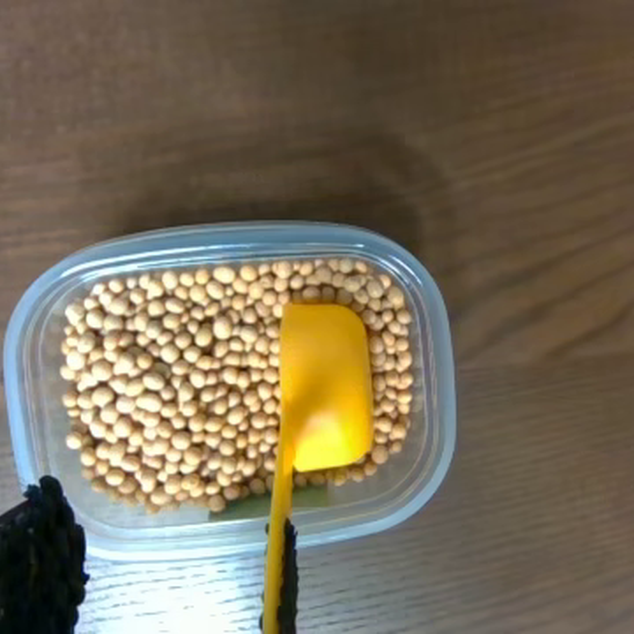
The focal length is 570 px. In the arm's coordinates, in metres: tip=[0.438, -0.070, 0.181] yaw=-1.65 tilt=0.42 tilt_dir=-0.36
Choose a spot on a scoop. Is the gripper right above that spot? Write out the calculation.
Scoop: at (323, 353)
Going straight down, the gripper lands at: (305, 402)
Error right in the image ≈ 0.007 m
Error up in the image ≈ 0.018 m
Image right, in the arm's axes = (cos(yaw), sin(yaw)) = (cos(-1.65), sin(-1.65)) = (-0.079, -0.997)
Image up, in the arm's axes = (-sin(yaw), cos(yaw)) = (0.997, -0.079)
Move = error right · image right + error up · image up = 0.007 · (-0.079, -0.997) + 0.018 · (0.997, -0.079) = (0.017, -0.008) m
Target = tip + move = (0.438, -0.070) + (0.017, -0.008) = (0.455, -0.078) m
Length of the move = √(0.017² + (-0.008)²) = 0.019 m
Lined up (within 0.02 m)? 0.019 < 0.02, so yes
